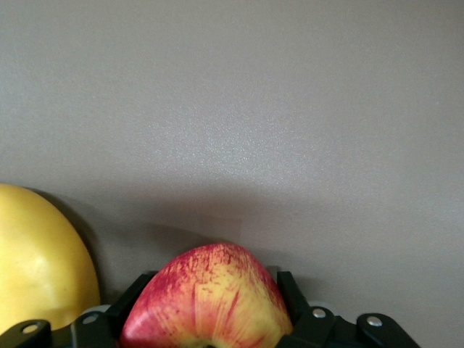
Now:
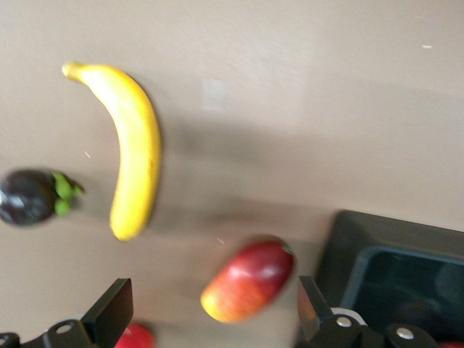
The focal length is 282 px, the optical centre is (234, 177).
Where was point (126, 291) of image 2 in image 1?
on the gripper
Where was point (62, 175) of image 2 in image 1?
out of view
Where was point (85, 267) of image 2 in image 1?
out of view
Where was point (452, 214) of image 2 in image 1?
out of view
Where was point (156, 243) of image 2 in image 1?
out of view
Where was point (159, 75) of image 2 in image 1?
[116, 208]
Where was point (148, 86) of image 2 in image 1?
[93, 226]
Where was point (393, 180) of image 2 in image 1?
out of view
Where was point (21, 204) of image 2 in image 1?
out of view
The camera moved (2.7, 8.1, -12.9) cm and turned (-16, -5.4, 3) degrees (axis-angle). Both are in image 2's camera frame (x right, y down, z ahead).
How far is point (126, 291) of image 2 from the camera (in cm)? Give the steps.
In image 1: it moves with the camera, so can't triangulate
Depth by eye ~ 14.3 cm
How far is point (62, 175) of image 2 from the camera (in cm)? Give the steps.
In image 1: out of view, so can't triangulate
Depth by eye ~ 31.7 cm
